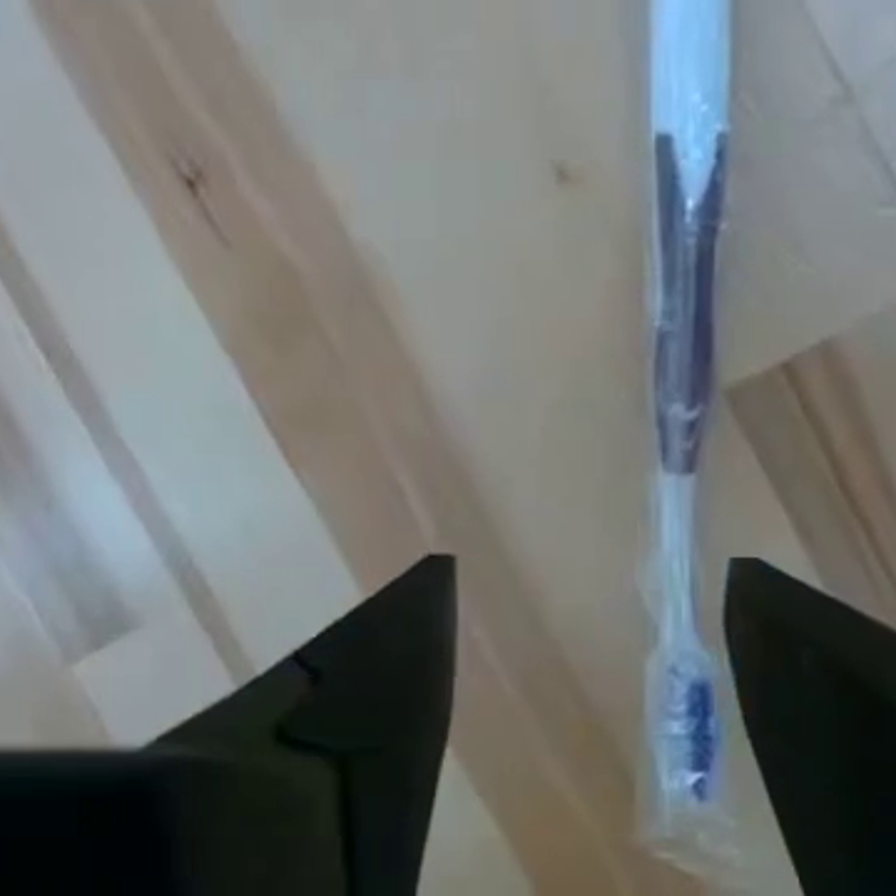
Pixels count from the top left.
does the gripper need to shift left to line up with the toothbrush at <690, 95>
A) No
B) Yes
A
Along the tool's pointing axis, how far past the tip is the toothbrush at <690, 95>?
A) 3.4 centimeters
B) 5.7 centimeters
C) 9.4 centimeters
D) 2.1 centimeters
B
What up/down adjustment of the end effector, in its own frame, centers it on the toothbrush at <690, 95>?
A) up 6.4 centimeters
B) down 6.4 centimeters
A
